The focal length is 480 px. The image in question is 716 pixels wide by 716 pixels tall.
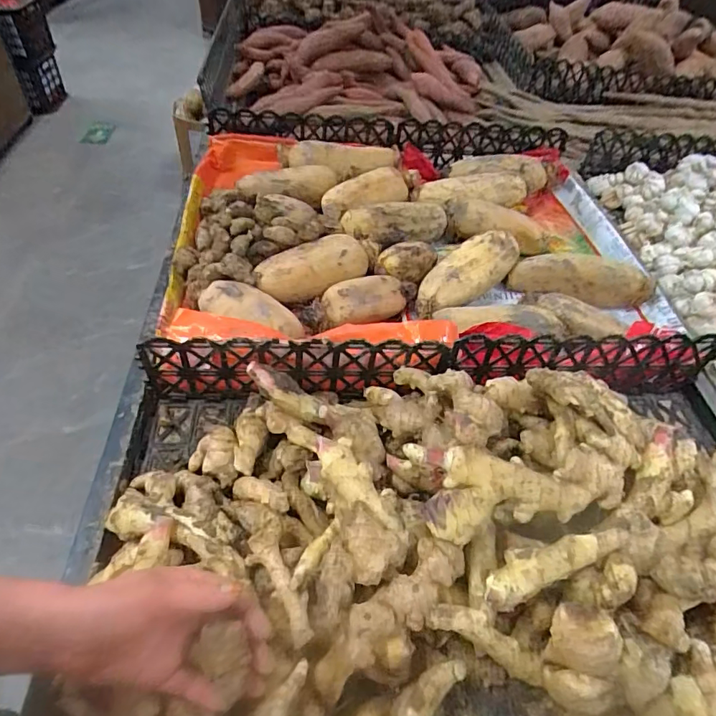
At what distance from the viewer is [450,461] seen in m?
0.47

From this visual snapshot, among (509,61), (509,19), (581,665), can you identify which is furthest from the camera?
(509,19)

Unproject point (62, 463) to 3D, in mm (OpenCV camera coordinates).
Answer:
(-897, 321, 1469)

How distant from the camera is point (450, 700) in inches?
16.96

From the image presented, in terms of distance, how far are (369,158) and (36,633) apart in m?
0.94

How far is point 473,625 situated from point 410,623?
5.3 centimetres

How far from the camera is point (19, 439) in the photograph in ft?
4.90

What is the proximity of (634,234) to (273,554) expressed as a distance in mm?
950

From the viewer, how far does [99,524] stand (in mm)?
482

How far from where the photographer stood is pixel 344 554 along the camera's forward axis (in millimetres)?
419

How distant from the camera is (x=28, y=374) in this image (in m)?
1.55

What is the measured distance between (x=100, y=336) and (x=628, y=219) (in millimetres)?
1858

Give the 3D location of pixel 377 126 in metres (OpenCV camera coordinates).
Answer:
(0.042, -0.509, 1.065)

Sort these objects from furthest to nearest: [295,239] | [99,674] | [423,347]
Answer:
[295,239], [423,347], [99,674]

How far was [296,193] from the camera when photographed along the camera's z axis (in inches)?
35.01

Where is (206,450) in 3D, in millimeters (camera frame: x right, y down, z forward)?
(-173, 105, 552)

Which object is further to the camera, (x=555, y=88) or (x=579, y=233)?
(x=555, y=88)

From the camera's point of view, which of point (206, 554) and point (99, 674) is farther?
point (206, 554)

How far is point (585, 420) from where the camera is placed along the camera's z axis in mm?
520

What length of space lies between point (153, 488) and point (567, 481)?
0.41 metres

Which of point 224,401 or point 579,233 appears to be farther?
point 579,233

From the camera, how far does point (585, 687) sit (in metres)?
0.40

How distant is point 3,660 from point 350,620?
23.9 cm
